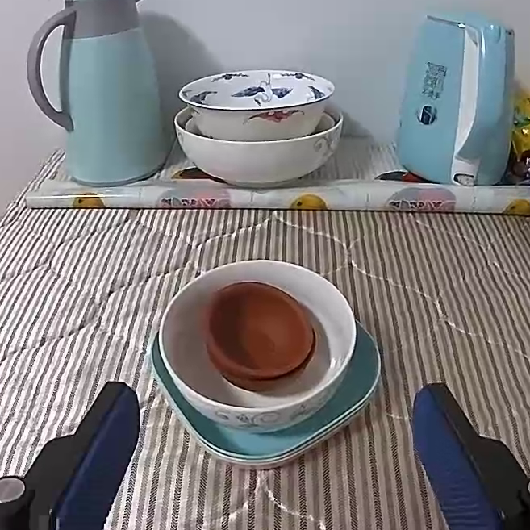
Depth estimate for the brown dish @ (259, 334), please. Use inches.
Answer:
13.0 in.
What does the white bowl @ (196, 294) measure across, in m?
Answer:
0.121 m
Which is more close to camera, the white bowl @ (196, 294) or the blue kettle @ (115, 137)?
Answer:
The nearer one is the white bowl.
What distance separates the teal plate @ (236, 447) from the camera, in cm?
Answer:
The teal plate @ (236, 447) sits about 28.1 cm away.
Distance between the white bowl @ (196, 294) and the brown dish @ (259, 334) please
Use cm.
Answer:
Best guess: 5.1 cm.
